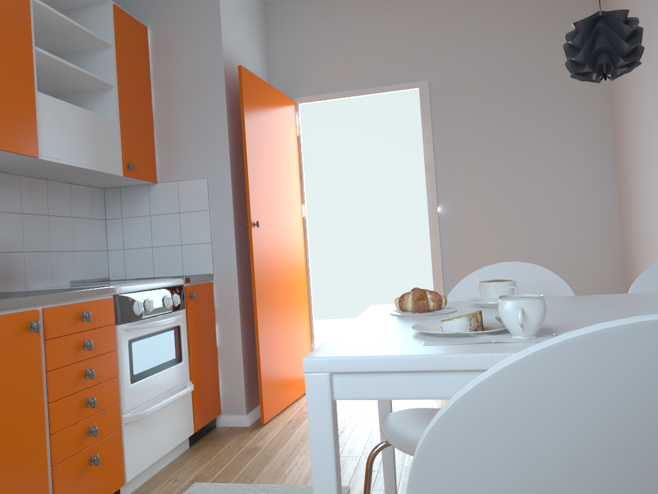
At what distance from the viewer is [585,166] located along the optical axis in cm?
364

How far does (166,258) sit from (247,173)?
0.69 m

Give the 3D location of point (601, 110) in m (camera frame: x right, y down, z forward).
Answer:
(1.84, -0.83, 3.62)

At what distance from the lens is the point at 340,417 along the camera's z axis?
3.25m

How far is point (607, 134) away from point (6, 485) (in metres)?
3.66

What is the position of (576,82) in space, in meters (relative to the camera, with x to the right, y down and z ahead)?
(1.70, -1.01, 3.66)

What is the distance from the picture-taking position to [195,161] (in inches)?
129

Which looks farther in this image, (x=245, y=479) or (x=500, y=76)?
(x=500, y=76)

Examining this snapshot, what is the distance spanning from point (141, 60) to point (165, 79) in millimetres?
167

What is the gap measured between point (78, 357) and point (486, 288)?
1.45 metres

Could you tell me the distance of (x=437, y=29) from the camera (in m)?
3.87

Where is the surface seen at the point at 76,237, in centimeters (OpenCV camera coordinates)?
(-130, -2, 314)

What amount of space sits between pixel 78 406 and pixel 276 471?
92cm

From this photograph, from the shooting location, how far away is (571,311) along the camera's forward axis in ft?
4.15

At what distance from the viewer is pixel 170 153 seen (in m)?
3.32

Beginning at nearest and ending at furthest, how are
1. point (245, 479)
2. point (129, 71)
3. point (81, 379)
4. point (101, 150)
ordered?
point (81, 379), point (245, 479), point (101, 150), point (129, 71)

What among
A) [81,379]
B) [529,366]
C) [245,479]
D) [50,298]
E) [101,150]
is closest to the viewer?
[529,366]

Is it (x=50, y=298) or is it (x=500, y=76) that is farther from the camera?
(x=500, y=76)

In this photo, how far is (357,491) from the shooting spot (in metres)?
2.22

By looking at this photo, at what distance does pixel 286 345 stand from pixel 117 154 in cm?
151

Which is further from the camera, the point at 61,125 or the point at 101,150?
the point at 101,150

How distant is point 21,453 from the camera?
1750 millimetres

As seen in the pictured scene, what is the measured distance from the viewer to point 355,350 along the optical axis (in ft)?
3.12
